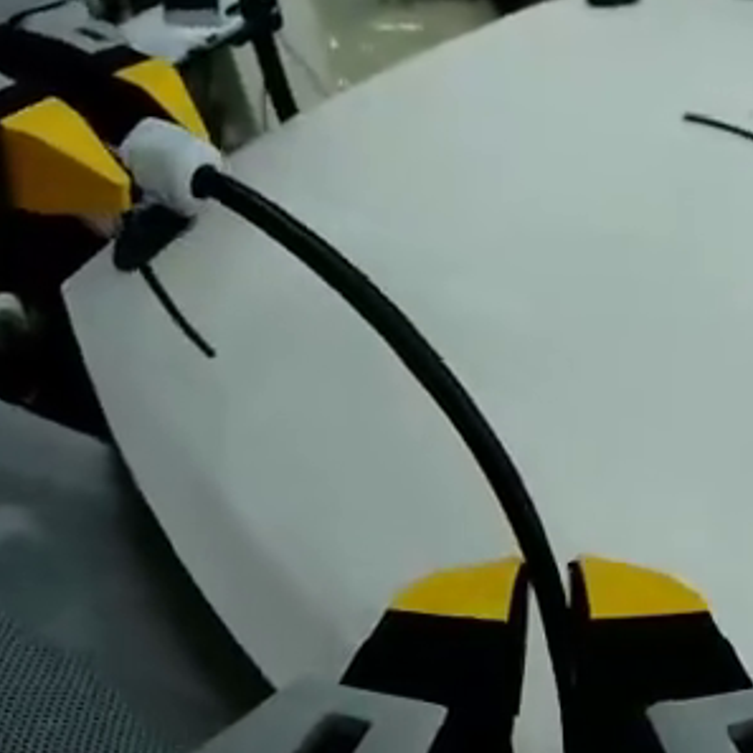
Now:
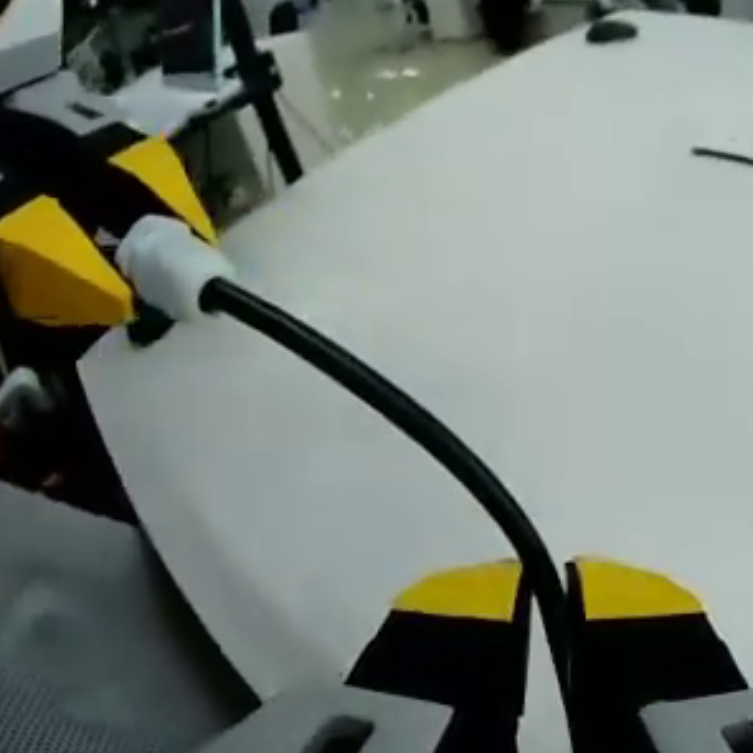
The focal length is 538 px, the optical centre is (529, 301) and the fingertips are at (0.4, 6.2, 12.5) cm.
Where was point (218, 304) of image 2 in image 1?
[211, 192]
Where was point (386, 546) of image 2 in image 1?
[362, 480]
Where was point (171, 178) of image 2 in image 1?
[173, 92]
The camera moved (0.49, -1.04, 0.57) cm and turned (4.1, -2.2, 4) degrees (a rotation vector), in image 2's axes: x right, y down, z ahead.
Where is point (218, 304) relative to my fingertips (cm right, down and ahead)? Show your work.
In image 1: (211, 192)
Lens distortion: too large to triangulate
Depth by eye ≈ 9.8 cm
Right of the camera ≈ -6.4 cm
Down from the camera ≈ 0.0 cm
Offset = (right, down, depth) - fingertips = (-6.4, 0.0, 9.8) - (0.4, 6.2, 12.5) = (-6.8, -6.2, -2.7) cm
Between the fingers? no
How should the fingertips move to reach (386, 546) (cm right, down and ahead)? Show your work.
In image 1: (362, 480)
Lens distortion: too large to triangulate
Depth by eye ≈ 25.5 cm
Right of the camera ≈ -7.5 cm
Down from the camera ≈ 12.9 cm
Offset = (right, down, depth) - fingertips = (-7.5, 12.9, 25.5) - (0.4, 6.2, 12.5) = (-7.9, 6.7, 13.0) cm
Between the fingers? no
